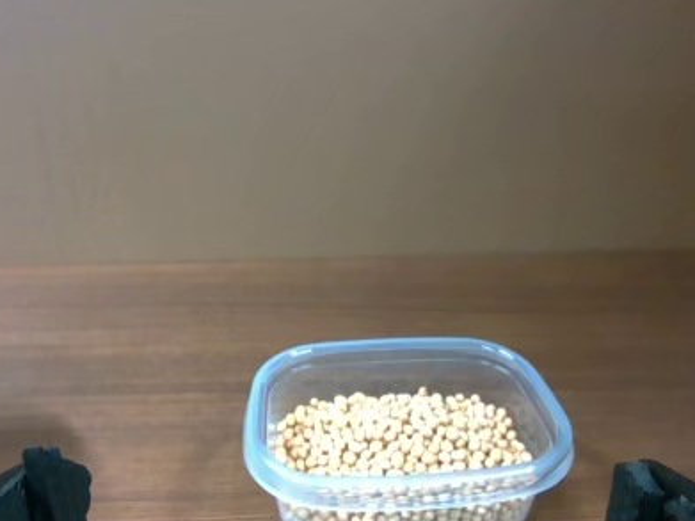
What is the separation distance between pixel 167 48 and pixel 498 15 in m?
0.316

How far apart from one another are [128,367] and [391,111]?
1.137 feet

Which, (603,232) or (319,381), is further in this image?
(603,232)

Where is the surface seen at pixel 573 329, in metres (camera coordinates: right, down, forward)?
(0.200, 0.062, 0.508)

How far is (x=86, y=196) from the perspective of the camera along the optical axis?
1.936ft

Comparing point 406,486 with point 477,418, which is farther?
point 477,418

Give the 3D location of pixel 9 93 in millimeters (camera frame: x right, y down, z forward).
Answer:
(-319, -157, 544)

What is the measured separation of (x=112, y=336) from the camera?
48.5 centimetres

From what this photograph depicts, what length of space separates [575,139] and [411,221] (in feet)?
0.635

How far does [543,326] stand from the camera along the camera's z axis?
0.510 m

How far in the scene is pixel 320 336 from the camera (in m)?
0.489

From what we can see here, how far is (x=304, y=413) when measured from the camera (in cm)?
32.5

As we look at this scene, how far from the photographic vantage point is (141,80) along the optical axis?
0.551 m

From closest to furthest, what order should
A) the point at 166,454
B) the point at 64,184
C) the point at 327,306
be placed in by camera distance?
the point at 166,454, the point at 327,306, the point at 64,184

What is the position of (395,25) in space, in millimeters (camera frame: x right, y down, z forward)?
(46, -223, 554)

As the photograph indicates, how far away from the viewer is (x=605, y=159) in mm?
627

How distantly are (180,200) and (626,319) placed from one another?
0.451 metres

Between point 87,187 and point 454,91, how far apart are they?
15.09 inches

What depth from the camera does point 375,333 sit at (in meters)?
0.497

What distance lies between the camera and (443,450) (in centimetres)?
30.5

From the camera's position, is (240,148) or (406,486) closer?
(406,486)

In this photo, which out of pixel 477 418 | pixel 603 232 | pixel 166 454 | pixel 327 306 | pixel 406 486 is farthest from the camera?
pixel 603 232

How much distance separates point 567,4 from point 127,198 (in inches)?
18.85
